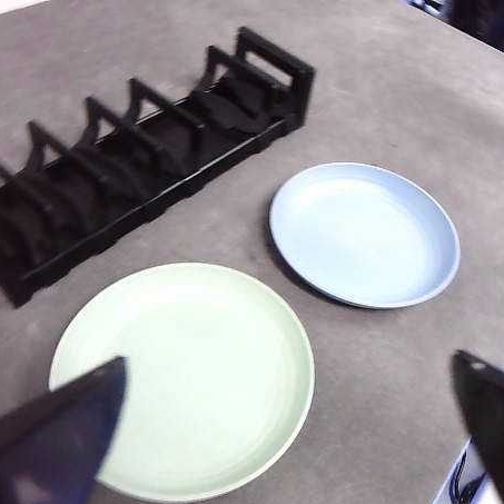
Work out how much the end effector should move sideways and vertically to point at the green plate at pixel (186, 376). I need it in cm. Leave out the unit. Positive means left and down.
[8.6, 15.6]
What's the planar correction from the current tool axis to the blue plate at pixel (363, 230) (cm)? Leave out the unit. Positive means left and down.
[-7.9, 8.4]
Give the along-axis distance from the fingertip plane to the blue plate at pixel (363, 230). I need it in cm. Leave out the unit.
41.8
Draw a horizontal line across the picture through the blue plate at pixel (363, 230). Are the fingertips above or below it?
below
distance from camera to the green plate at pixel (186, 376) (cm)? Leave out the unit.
41.3
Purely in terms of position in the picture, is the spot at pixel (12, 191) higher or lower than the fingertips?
higher
